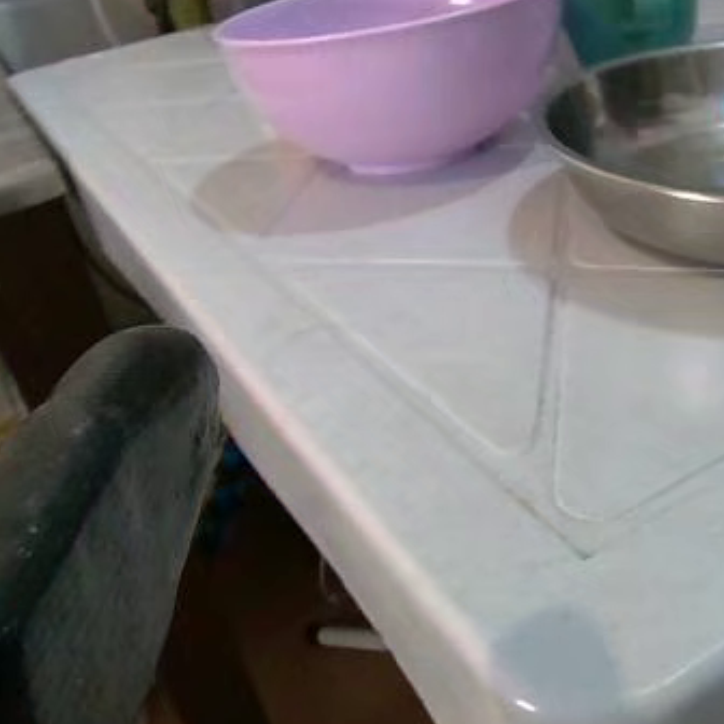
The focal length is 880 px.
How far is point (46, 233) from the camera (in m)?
0.47
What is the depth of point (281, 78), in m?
0.32
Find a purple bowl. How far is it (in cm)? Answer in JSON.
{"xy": [391, 74], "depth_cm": 30.7}
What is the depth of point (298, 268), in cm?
29.8
